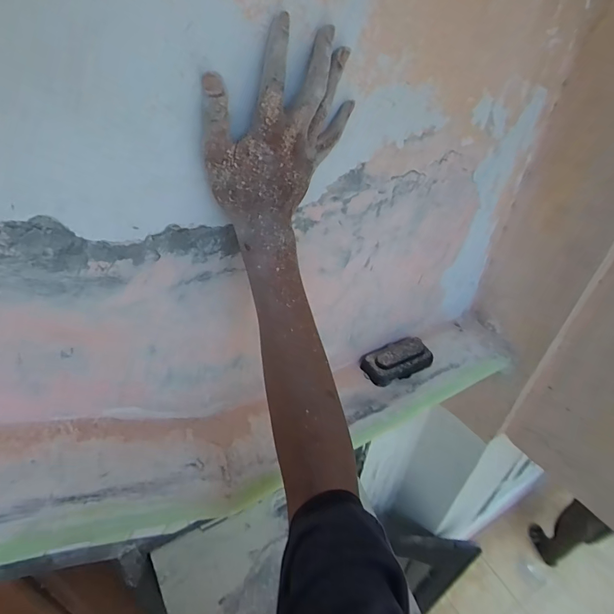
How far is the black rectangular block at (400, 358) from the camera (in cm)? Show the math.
Edges: (365, 375), (426, 347)
Real size ≈ 9.9 cm
Size in pixels = √((426 - 365)² + (375 - 347)²) = 67 px
Focal length ≈ 400 px
Distance = focal length · real size / size in pixels = 400 · 9.9 / 67 = 59.1 cm
